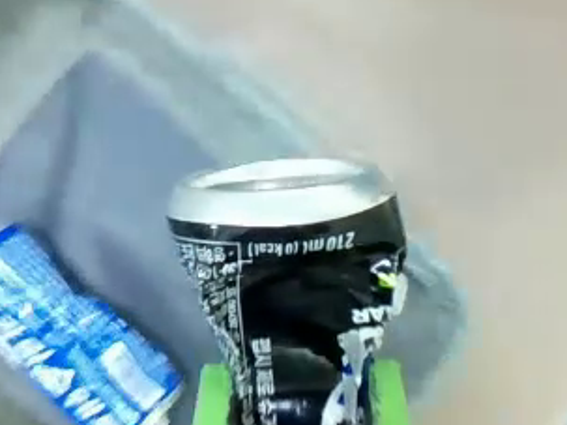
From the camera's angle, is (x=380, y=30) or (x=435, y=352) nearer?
(x=435, y=352)

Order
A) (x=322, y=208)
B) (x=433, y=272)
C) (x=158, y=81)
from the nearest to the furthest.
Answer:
(x=322, y=208)
(x=433, y=272)
(x=158, y=81)

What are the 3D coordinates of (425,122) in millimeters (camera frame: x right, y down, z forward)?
(82, -52, 382)

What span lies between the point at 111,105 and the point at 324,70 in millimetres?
122

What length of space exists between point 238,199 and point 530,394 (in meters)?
0.32

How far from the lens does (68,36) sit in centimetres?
35.5

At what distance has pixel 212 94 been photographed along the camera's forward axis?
0.36m

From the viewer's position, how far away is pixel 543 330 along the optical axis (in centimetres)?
38.8

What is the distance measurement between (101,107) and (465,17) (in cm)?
21.9

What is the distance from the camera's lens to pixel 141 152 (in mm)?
367

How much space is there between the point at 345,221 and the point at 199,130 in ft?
0.81

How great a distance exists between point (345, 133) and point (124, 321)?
0.16m

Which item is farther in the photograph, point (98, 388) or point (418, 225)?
point (418, 225)

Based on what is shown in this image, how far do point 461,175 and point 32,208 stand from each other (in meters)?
0.25

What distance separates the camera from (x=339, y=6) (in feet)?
1.24

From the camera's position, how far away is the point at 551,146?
0.39 m

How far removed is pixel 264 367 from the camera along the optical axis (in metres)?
0.13

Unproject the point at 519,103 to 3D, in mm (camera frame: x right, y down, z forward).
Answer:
(142, -65, 385)

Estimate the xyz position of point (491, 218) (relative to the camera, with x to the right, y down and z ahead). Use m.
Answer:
(0.123, 0.003, 0.386)

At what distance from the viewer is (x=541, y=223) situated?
387mm

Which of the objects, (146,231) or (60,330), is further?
(146,231)

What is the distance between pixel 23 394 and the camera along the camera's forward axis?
0.36m

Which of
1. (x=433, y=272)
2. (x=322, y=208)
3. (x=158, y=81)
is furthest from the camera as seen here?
(x=158, y=81)
